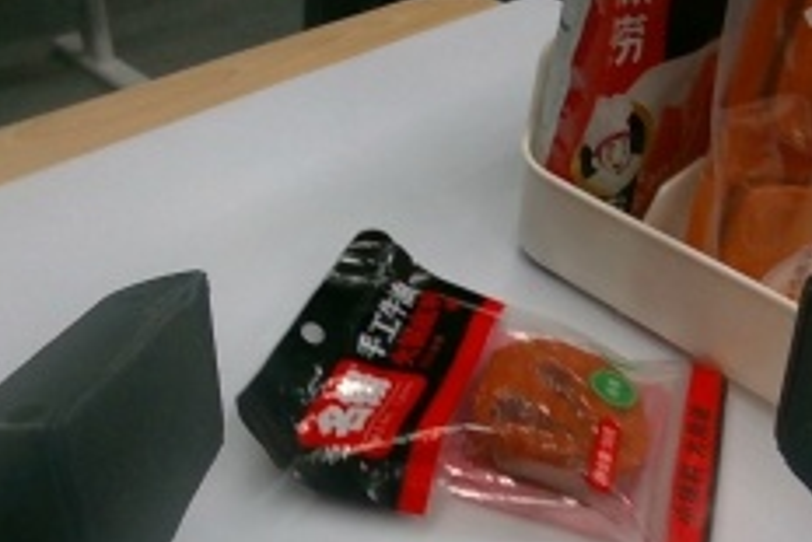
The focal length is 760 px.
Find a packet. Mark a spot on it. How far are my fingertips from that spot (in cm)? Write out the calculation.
Where the fingertips would meet: at (488, 321), depth ≈ 10.8 cm
Packet: at (425, 393), depth ≈ 25.4 cm
Forward = object depth - fingertip depth = 25.4 - 10.8 = 14.6 cm
Right of the fingertips ≈ -1.5 cm
Down from the fingertips ≈ 1.8 cm
Straight-line distance = √(forward² + right² + down²) = √(14.6² + (-1.5)² + 1.8²) = 14.8 cm
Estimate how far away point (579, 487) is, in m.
0.231
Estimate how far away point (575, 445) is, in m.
0.238
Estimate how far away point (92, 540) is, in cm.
7.2
